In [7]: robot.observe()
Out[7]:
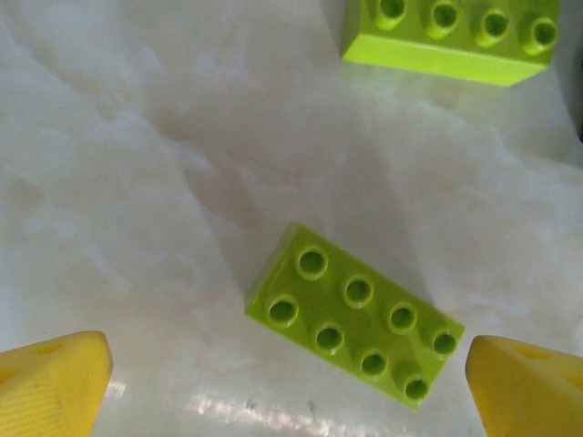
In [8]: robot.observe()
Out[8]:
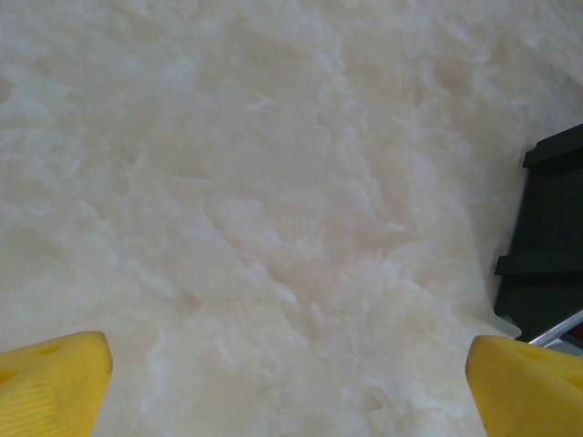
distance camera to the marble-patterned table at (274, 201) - 214 mm.
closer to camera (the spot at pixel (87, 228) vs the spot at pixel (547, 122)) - The spot at pixel (87, 228).
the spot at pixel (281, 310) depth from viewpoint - 203 mm.
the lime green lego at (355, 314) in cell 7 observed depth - 107 mm.
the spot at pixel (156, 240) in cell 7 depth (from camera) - 119 mm.
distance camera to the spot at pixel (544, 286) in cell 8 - 209 mm.
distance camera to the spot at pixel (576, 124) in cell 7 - 134 mm.
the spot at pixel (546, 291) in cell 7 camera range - 136 mm.
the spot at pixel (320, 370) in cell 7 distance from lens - 127 mm.
